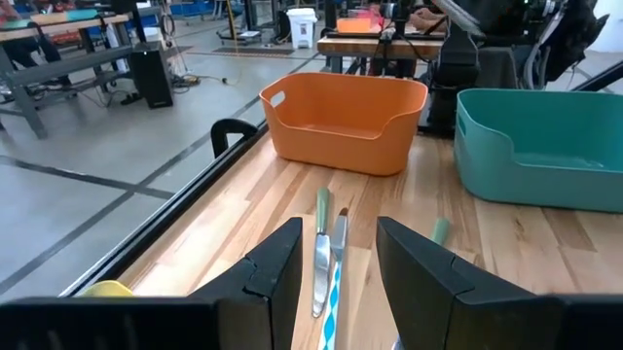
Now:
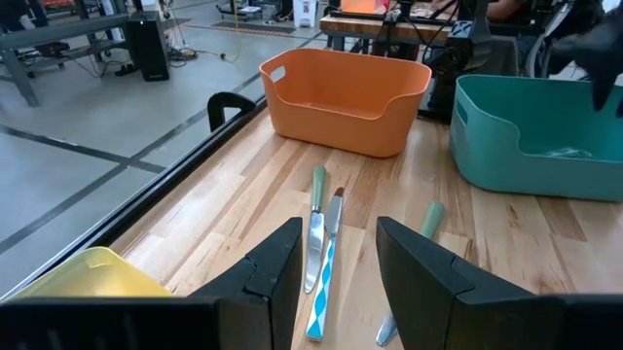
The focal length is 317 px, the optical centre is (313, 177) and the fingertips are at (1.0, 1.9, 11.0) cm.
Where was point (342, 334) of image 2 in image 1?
out of view
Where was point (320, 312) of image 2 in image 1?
[330, 337]
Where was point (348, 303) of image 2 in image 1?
[358, 327]
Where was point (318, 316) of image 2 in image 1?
[328, 341]
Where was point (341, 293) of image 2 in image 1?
[350, 316]
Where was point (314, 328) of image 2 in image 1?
out of view
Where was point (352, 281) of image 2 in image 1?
[361, 303]
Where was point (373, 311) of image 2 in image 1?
[382, 337]
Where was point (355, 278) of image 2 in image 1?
[363, 300]
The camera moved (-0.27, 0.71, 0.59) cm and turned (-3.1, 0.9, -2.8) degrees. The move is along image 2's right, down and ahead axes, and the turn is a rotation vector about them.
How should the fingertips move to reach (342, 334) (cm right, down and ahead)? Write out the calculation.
Match in image 1: out of view, so can't triangulate
Depth ≈ 28.8 cm
Right of the camera = (x − centre x) × depth ÷ focal length = (342 − 313) × 28.8 ÷ 317 = 2.6 cm
Down from the camera = (y − centre y) × depth ÷ focal length = (334 − 177) × 28.8 ÷ 317 = 14.3 cm
Offset = (right, down, depth) − fingertips = (2.6, 14.3, 28.8) − (1.0, 1.9, 11.0) = (1.6, 12.4, 17.8) cm
Between the fingers? no
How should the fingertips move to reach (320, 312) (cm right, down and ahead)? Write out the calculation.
Match in image 1: (330, 337)
Lens distortion: small
Without the rotation = (330, 337) rotated by (3.1, -0.9, 2.8) degrees = (317, 316)
Disparity in y = 316 − 312 = 4 px, too small to triangulate
Depth ≈ 30.2 cm
Right of the camera = (x − centre x) × depth ÷ focal length = (320 − 313) × 30.2 ÷ 317 = 0.7 cm
Down from the camera = (y − centre y) × depth ÷ focal length = (312 − 177) × 30.2 ÷ 317 = 12.9 cm
Offset = (right, down, depth) − fingertips = (0.7, 12.9, 30.2) − (1.0, 1.9, 11.0) = (-0.3, 11.0, 19.2) cm
Between the fingers? no
